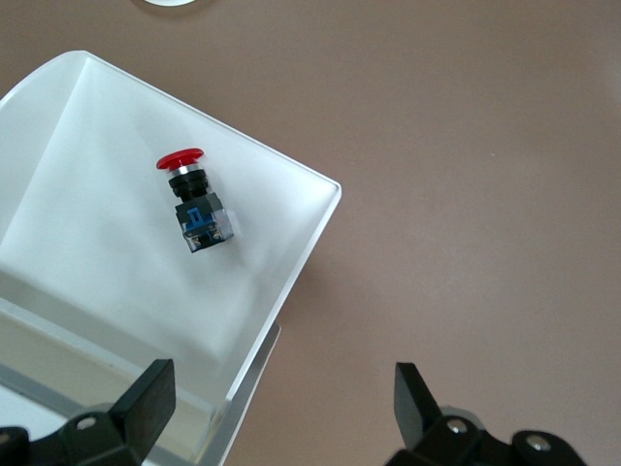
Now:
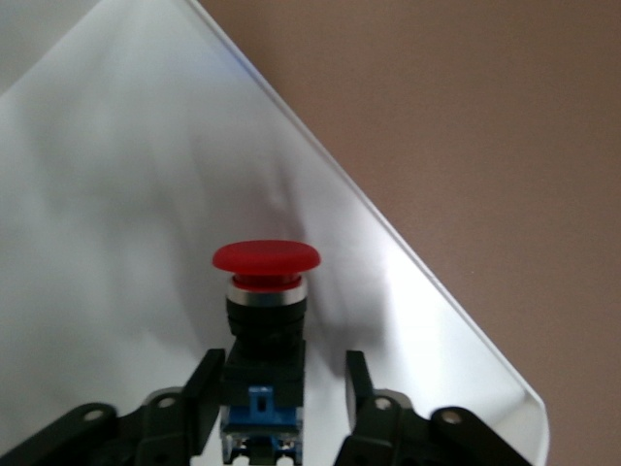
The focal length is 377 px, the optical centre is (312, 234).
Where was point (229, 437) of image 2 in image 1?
[190, 238]
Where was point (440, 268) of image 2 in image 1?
[330, 166]
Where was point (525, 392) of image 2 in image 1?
[335, 183]
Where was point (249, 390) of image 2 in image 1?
[188, 212]
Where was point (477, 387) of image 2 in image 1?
[312, 191]
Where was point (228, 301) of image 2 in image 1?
[168, 181]
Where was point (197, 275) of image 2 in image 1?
[160, 188]
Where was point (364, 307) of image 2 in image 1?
[241, 172]
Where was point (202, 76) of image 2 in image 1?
[128, 97]
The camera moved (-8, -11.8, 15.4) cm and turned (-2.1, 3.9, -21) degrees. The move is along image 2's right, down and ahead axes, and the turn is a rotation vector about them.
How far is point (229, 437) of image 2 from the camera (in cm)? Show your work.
In image 1: (190, 238)
Lens distortion: small
With the camera's turn undone = (190, 238) rotated by (2.1, -3.9, 21) degrees = (171, 174)
Parallax in y = 174 - 437 = -263 px
Pixels from centre = 174 - 234 = -60 px
Depth = (focal length * move down - pixels from centre * move ahead) / parallax = (377 * (-11.8) - (-60) * 15.4) / (-263) = (-4448.6 - (-924)) / (-263) = -3524.6 / (-263) = 13.4 cm
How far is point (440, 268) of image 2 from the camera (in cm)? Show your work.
In image 1: (330, 166)
Lens distortion: small
With the camera's turn undone = (330, 166) rotated by (2.1, -3.9, 21) degrees = (331, 159)
Parallax in x = 331 - 440 = -109 px
Pixels from centre = 331 - 312 = 19 px
Depth = (focal length * move right - pixels from centre * move ahead) / parallax = (377 * (-8) - 19 * 15.4) / (-109) = (-3016 - 292.6) / (-109) = -3308.6 / (-109) = 30.4 cm
